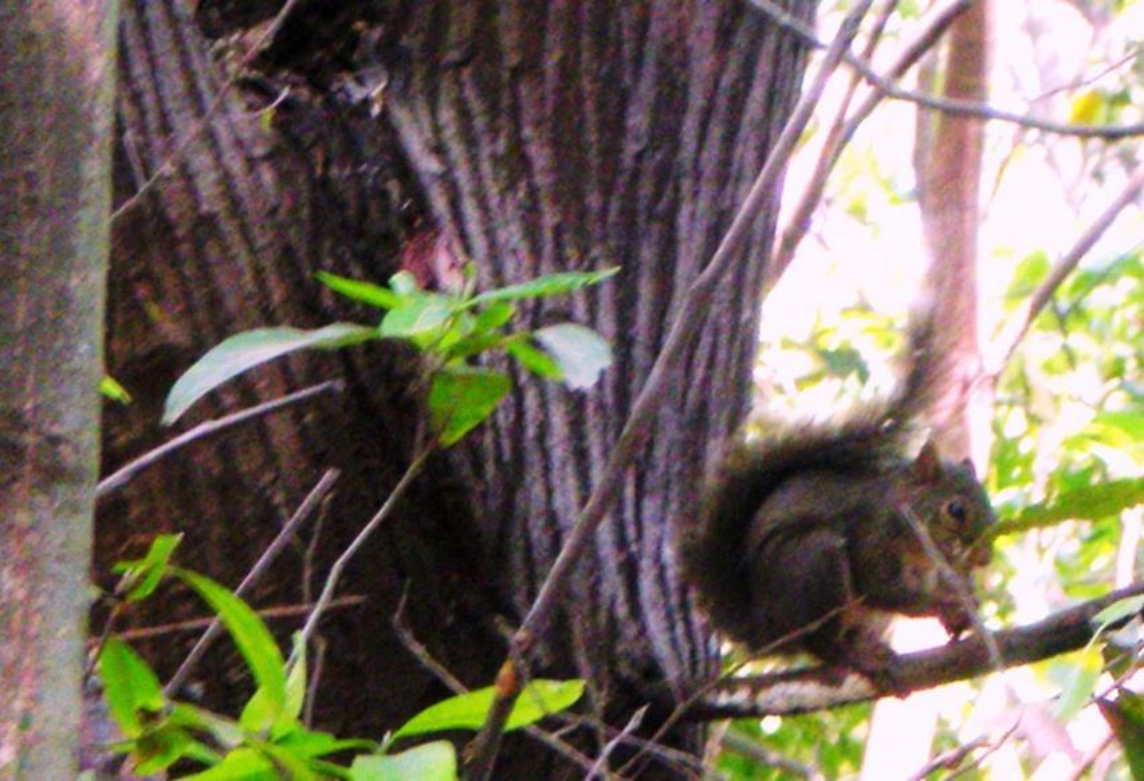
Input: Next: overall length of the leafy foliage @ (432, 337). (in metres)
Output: about 0.18 metres
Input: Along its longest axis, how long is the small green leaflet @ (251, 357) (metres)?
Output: about 0.09 metres
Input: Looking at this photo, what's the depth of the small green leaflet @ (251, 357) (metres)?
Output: about 0.95 metres
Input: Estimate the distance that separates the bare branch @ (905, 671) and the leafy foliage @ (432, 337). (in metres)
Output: about 0.45 metres
